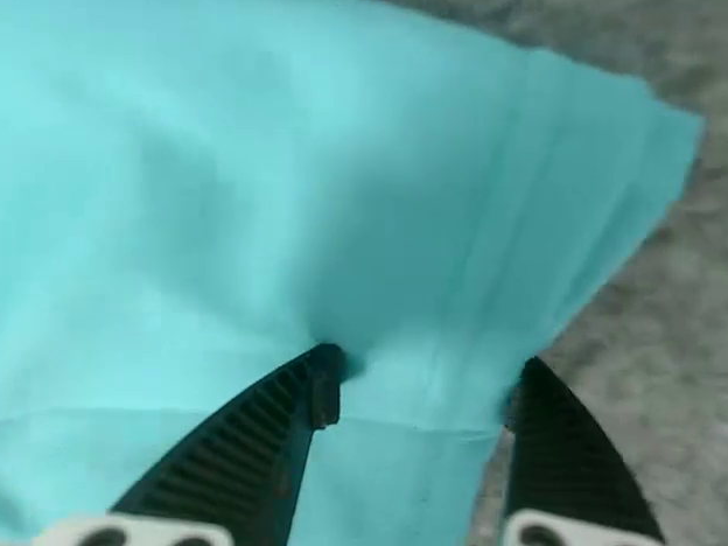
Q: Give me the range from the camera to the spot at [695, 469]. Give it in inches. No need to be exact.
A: 5 in.
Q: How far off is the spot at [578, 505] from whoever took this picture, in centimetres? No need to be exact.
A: 8 cm.
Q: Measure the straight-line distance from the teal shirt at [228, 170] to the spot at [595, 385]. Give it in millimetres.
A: 90 mm.
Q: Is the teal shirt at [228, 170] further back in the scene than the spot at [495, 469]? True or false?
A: False.
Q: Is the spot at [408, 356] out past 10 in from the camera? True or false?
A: False.
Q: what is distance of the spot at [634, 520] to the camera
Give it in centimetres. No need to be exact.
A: 8 cm.
